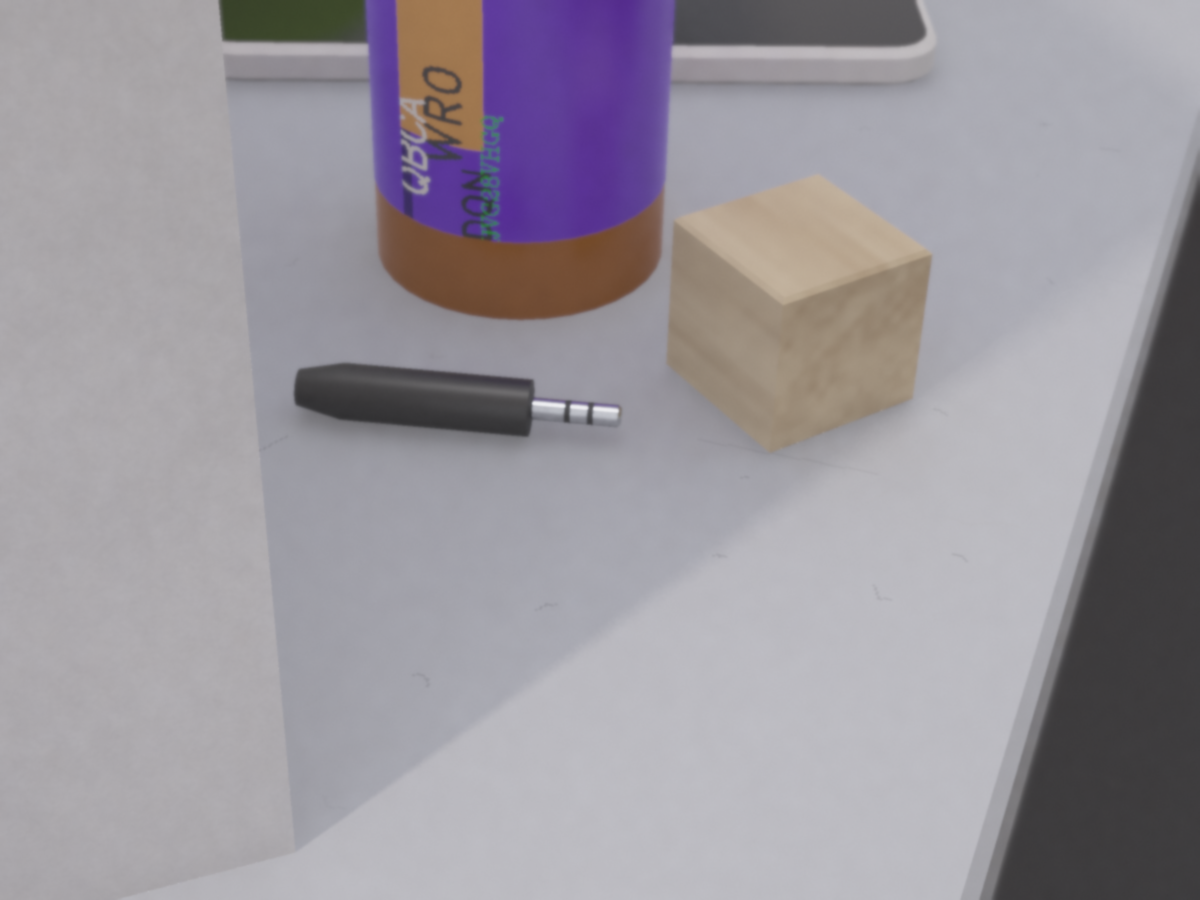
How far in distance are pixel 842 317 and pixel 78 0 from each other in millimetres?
154

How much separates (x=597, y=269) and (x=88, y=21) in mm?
169

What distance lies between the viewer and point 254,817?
0.25m

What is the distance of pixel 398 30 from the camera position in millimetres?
325

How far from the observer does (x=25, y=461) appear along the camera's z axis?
0.21 metres

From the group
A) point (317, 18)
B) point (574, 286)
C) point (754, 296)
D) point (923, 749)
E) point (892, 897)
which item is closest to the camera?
point (892, 897)

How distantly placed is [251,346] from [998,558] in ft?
0.41

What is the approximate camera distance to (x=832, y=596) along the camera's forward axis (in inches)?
11.52

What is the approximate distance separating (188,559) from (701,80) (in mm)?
222

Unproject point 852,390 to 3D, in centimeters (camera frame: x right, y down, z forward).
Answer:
(3.9, -0.9, 32.1)

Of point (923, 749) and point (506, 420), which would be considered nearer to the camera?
point (923, 749)

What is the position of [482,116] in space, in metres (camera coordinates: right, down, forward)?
(-0.018, -0.052, 0.326)

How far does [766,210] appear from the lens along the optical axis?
1.058 feet

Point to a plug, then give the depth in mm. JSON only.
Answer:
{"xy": [439, 399], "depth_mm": 316}

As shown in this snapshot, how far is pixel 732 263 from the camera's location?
311 mm

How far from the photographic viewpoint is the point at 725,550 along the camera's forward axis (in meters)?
0.30

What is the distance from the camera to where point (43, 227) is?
0.19 meters

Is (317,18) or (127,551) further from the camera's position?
(317,18)
